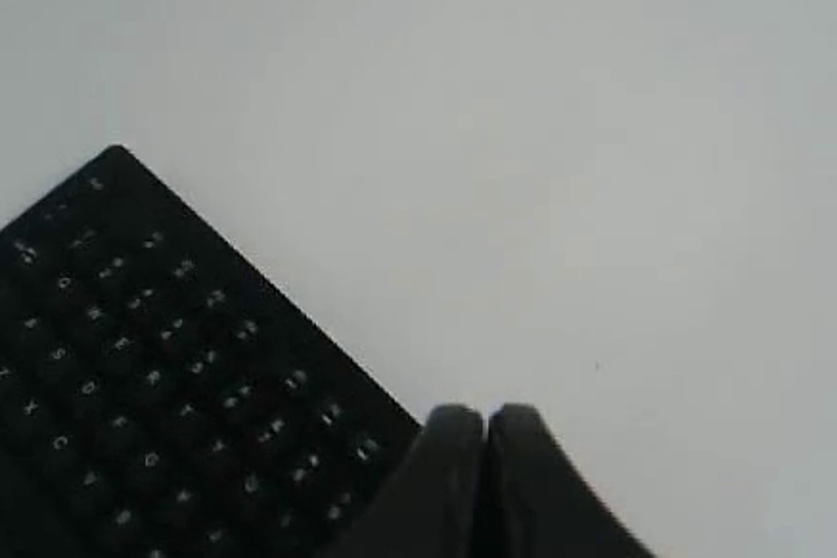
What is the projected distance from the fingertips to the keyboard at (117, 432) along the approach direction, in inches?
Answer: The forward offset of the keyboard at (117, 432) from the gripper's fingertips along the approach axis is 7.8 in.
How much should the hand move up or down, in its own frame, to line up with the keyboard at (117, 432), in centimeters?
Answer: The up/down move of the end effector in its own frame that lines it up with the keyboard at (117, 432) is 10.3 cm down.
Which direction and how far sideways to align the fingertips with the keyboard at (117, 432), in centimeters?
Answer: The lateral offset of the keyboard at (117, 432) from the gripper fingertips is 12.6 cm to the left.
